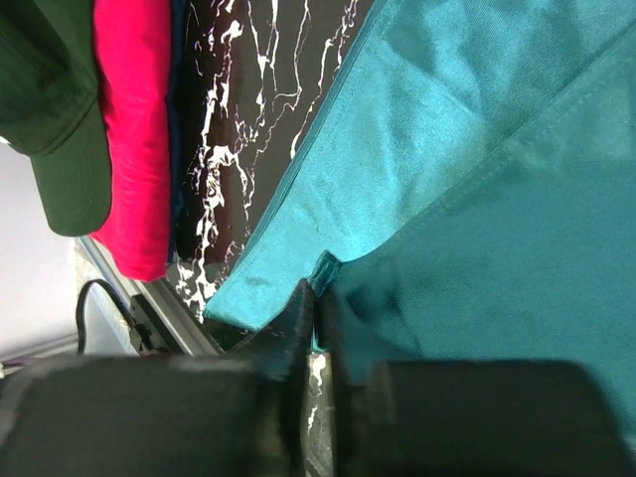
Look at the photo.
(1) closer to camera: the point at <229, 182> or the point at <55, 308>? Answer in JSON.
Solution: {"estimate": "point at <229, 182>"}
(2) Compute the depth of the point at <108, 120> in camera coordinates. Give it in inches. Roughly is fine. Answer in JSON.
Solution: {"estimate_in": 11}
(3) Along the viewing direction, how far away is the green cap at <60, 149>? Give it in inches. Roughly is fine. Answer in JSON.
Solution: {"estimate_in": 12}
(4) distance camera the pink-red cloth at <134, 129>
Give it in inches. Roughly is fine. Answer in JSON.
Solution: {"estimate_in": 11}
(5) distance camera the point at <503, 135>
Give it in inches. Roughly is fine. Answer in JSON.
Solution: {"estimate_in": 6}
(6) Tell which is farther away: the point at <113, 272> or the point at <312, 79>. Answer in JSON.
Solution: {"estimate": "point at <113, 272>"}
(7) Would the point at <169, 200> be more than 30 inches from the camera in this shot? Answer in JSON.
Solution: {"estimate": false}
